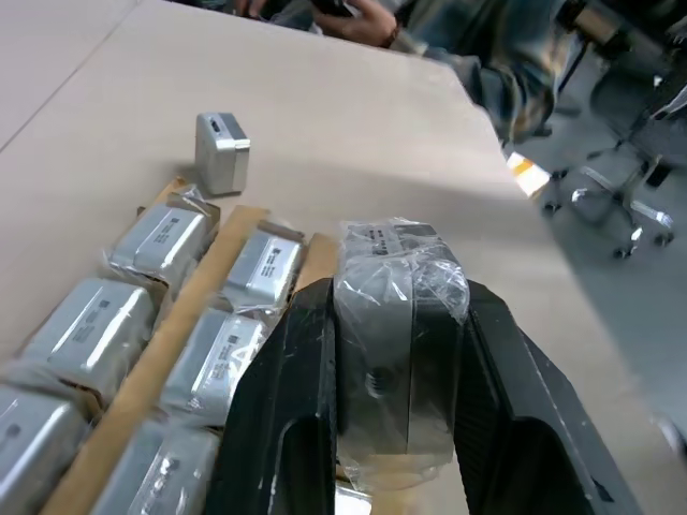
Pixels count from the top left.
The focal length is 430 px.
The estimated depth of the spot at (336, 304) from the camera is 7.3 cm.
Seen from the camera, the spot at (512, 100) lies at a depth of 72.3 cm.
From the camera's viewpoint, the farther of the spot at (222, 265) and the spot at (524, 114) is the spot at (524, 114).
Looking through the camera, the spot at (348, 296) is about 7.2 cm away.
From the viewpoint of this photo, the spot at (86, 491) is 11.7 cm away.
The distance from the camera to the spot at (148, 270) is 16.7 cm.
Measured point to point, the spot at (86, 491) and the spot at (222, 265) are 10.0 cm apart.
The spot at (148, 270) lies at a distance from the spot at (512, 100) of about 71.8 cm.
